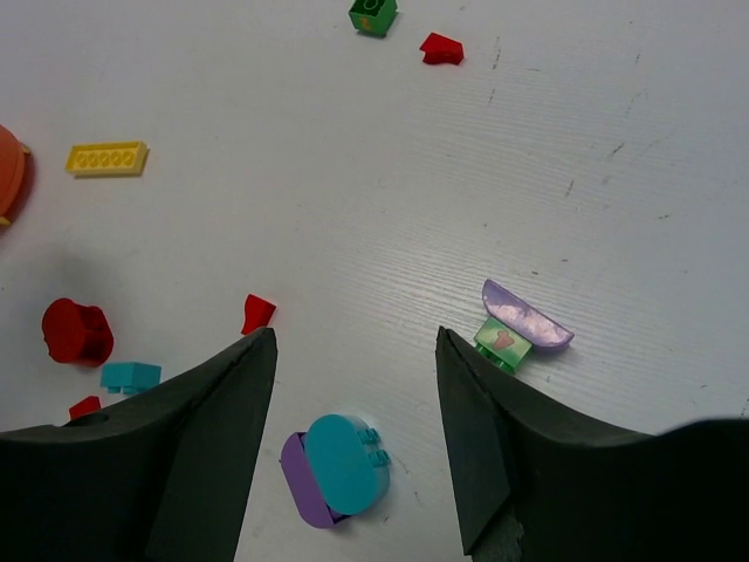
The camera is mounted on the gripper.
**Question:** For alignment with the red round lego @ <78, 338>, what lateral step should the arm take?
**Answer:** 0.248 m left.

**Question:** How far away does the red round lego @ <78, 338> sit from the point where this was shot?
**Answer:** 0.388 m.

